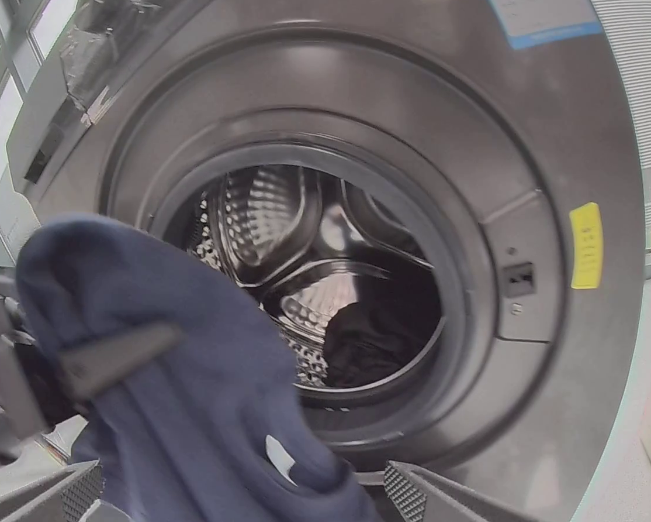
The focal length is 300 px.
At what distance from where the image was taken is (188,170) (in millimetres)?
228

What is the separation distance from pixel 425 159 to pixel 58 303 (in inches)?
9.03

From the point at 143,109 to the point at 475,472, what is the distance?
461mm

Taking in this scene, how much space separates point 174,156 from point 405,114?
0.589 feet

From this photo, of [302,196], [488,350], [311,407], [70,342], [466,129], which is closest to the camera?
[70,342]

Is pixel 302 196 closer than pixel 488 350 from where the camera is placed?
No

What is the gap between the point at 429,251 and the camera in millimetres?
209

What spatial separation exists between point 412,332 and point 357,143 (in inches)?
10.80

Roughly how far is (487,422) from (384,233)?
12.55 inches

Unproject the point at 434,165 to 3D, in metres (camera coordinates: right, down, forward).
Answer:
(0.069, -0.060, 0.194)

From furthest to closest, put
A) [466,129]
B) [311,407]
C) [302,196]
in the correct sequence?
1. [302,196]
2. [311,407]
3. [466,129]

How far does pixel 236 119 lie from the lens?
0.211m

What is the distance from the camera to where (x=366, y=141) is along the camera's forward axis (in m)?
0.198

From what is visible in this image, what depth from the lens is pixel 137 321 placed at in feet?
0.464

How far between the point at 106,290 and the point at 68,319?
2.7 centimetres

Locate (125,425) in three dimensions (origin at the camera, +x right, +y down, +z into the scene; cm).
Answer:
(-10.5, 8.9, 12.4)

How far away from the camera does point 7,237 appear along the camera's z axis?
1521mm

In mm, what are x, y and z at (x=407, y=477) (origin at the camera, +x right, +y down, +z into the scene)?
(31, 68, 86)

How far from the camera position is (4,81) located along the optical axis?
39.00 inches

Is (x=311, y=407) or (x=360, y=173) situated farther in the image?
(x=311, y=407)

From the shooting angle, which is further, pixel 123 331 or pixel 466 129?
pixel 466 129

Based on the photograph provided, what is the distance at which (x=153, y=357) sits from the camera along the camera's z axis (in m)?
0.141

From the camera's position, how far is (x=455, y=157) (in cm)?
18.7
